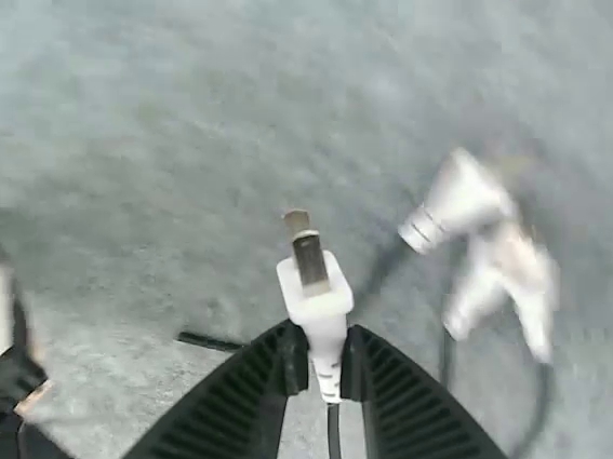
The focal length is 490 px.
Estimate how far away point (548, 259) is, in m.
0.19
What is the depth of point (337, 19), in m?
0.16
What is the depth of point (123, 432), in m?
0.25
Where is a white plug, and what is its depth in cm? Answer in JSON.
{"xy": [467, 197], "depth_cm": 16.7}
